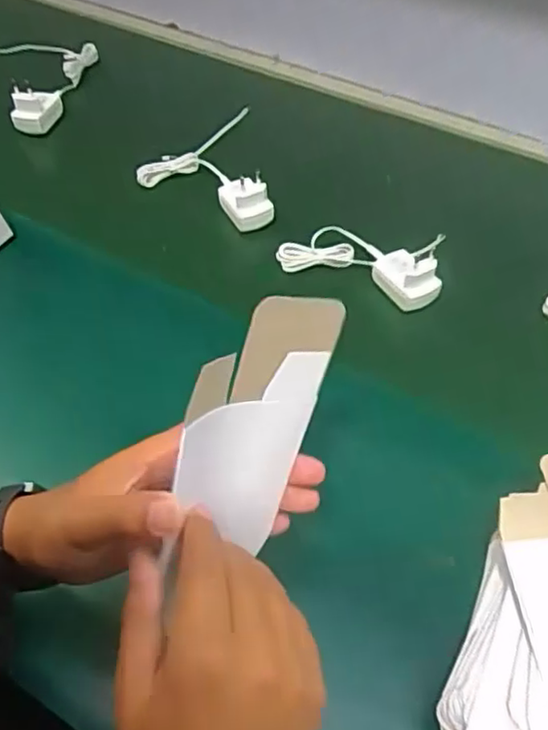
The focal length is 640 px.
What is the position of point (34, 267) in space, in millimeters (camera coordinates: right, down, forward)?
(-247, -101, 655)

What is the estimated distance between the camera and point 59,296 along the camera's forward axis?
2.149 feet

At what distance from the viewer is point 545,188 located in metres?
0.821

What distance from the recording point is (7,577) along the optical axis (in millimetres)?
364

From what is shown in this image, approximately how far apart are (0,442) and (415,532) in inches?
15.72

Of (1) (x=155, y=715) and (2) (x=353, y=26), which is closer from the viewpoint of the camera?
(1) (x=155, y=715)

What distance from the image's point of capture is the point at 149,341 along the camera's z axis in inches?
25.89

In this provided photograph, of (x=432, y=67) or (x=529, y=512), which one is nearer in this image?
(x=529, y=512)

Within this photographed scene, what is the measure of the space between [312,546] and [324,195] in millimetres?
550

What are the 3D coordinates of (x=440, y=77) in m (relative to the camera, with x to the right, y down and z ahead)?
(0.262, -0.453, 1.040)

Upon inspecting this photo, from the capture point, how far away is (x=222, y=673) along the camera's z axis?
0.248 metres

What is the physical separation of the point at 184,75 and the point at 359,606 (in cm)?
77.5

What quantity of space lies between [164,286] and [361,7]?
19.52 inches

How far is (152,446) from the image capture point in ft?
1.130

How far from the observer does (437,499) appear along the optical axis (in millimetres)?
507

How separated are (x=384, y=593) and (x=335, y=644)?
0.169 ft

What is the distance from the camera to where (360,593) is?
46.9 cm

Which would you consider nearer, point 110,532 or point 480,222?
point 110,532

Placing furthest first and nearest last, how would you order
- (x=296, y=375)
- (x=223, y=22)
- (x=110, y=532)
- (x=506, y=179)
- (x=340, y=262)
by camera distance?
1. (x=223, y=22)
2. (x=506, y=179)
3. (x=340, y=262)
4. (x=296, y=375)
5. (x=110, y=532)

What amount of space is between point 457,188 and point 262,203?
0.313m

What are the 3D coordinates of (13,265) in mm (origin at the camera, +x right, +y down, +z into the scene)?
(-267, -102, 649)

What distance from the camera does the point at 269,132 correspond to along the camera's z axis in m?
0.836

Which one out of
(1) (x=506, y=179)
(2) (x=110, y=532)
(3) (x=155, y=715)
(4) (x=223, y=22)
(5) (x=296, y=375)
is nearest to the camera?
(3) (x=155, y=715)
